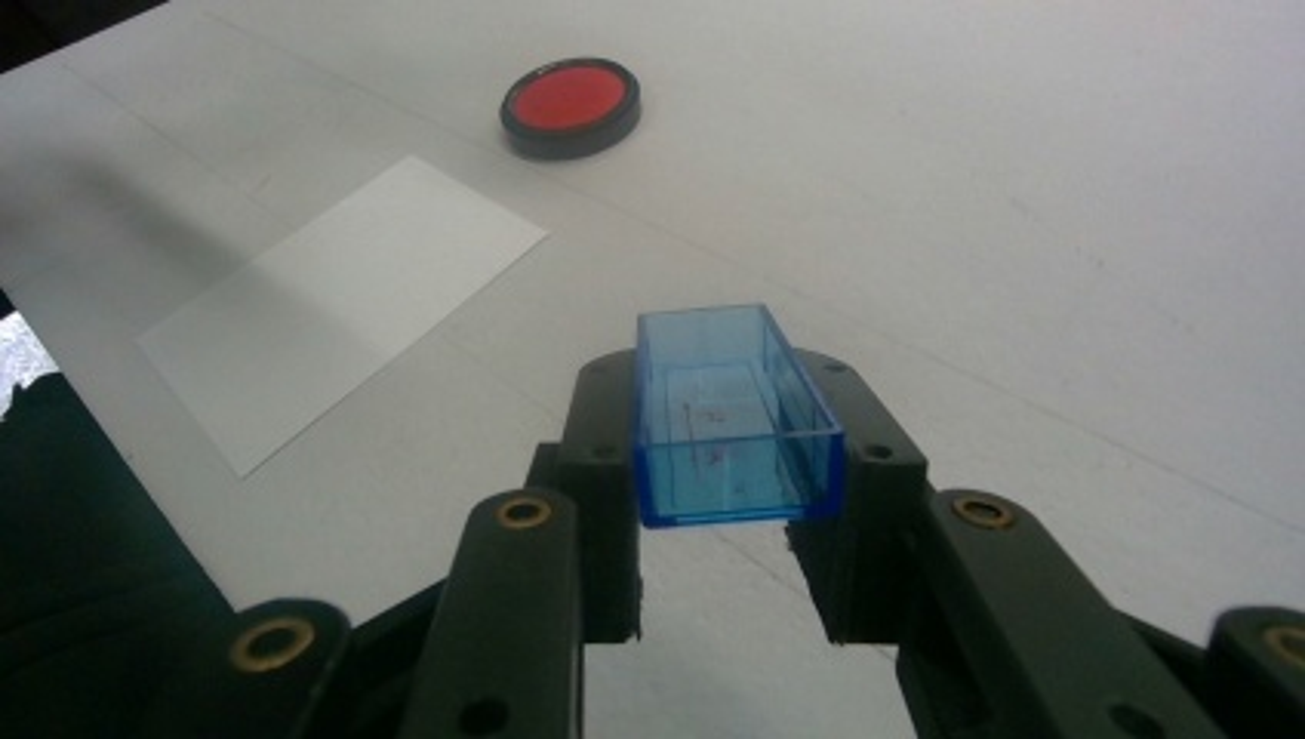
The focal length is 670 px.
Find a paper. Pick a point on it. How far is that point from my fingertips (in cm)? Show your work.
Where the fingertips would meet: pixel (703, 420), depth ~ 11.2 cm
Paper: pixel (269, 346), depth ~ 26.6 cm
Ahead = object depth - fingertip depth = 26.6 - 11.2 = 15.4 cm
Right of the fingertips ~ -16.1 cm
Down from the fingertips ~ -1.8 cm
Distance = sqrt(ahead**2 + right**2 + down**2) = sqrt(15.4**2 + (-16.1)**2 + (-1.8)**2) = 22.4 cm
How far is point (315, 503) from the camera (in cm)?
22.0
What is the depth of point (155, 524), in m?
0.230
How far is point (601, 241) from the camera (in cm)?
27.5
